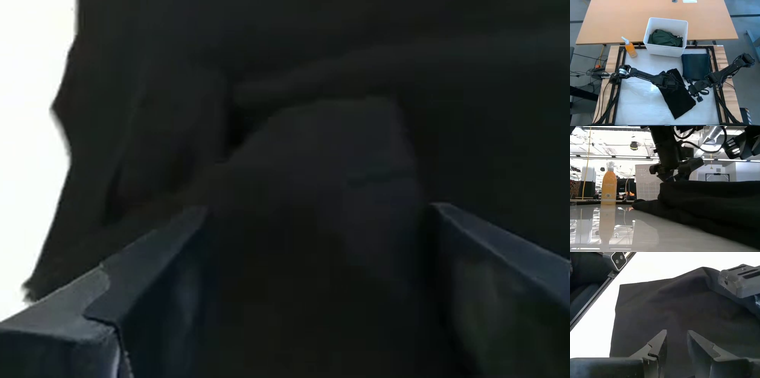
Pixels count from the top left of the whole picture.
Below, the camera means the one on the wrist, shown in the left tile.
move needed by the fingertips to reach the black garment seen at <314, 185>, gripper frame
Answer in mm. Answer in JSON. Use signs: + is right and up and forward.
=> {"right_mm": -1, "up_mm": 9, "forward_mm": 3}
